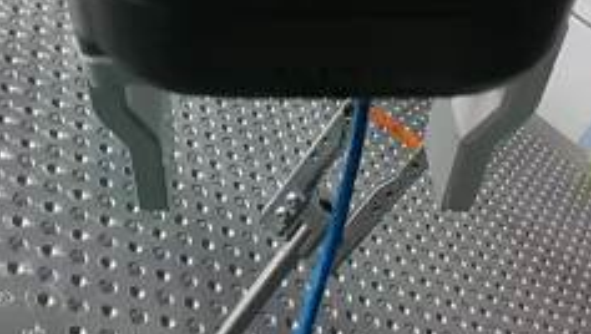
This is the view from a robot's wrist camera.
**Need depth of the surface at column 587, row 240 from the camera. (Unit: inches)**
26.2 in from the camera.

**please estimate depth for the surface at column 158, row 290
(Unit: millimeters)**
About 359 mm from the camera.

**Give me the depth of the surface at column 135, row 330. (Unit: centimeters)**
Estimated at 33.4 cm.

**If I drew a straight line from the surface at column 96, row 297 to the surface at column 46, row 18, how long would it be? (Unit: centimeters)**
Best guess: 22.6 cm.

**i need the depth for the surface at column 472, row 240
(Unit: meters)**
Somewhere near 0.562 m.

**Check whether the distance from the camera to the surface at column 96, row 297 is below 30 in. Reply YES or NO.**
YES

